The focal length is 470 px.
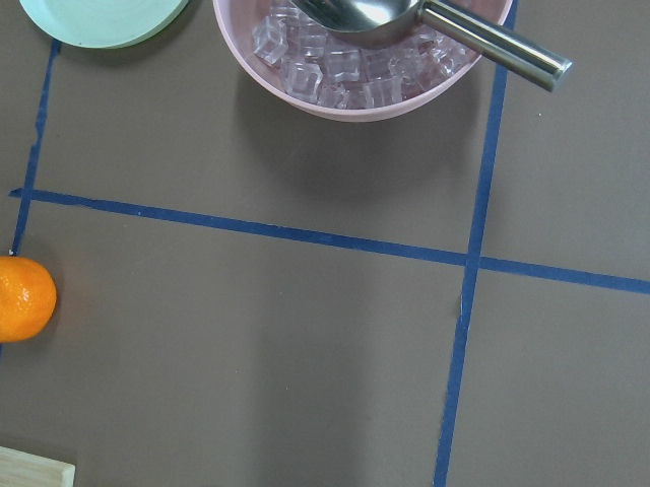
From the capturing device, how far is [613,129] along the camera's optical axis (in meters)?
0.369

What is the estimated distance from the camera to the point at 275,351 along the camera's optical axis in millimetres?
393

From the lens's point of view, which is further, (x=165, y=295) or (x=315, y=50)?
(x=165, y=295)

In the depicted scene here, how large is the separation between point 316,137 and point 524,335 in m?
0.233

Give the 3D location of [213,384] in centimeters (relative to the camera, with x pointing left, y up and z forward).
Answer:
(9.5, -12.1, 39.8)

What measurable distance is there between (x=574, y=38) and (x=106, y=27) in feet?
1.326

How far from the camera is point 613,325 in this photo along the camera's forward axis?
361mm

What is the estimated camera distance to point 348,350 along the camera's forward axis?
385mm

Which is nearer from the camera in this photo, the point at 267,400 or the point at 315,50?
the point at 315,50

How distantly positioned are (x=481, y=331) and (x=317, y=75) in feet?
0.773

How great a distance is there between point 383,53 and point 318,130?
87mm

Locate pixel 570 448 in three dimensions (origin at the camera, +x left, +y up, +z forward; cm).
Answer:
(-18.7, -15.9, 35.9)

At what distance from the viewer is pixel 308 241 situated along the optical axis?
395 mm

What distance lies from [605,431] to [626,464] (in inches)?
1.09

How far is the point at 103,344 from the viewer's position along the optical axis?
413 mm

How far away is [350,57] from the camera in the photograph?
0.346 meters

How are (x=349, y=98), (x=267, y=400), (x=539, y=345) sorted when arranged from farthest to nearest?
1. (x=267, y=400)
2. (x=539, y=345)
3. (x=349, y=98)

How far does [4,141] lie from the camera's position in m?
0.437

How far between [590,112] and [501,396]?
23.6cm

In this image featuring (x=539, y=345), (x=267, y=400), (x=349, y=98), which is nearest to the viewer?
(x=349, y=98)

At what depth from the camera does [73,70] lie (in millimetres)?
433

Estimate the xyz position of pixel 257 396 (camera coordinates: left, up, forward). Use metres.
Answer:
(0.058, -0.129, 0.393)
